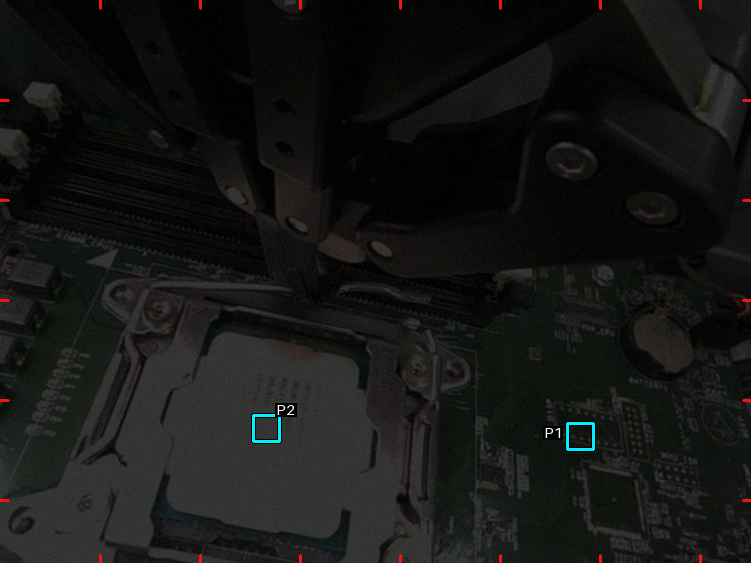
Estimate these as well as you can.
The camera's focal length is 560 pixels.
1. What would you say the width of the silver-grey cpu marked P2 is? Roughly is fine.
5 cm.
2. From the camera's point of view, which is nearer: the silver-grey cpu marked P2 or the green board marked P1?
The silver-grey cpu.
